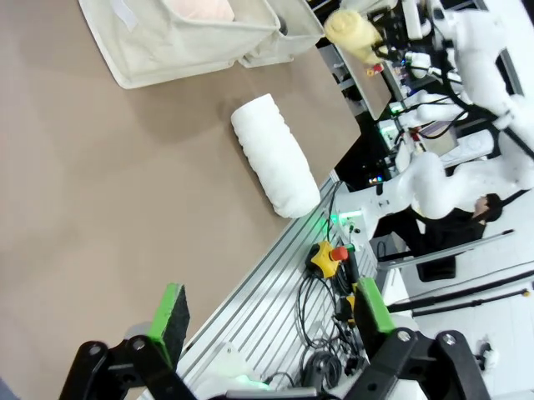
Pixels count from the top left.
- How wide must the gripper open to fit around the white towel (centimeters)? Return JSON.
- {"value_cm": 8.5}
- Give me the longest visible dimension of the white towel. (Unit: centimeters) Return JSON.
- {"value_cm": 20.6}
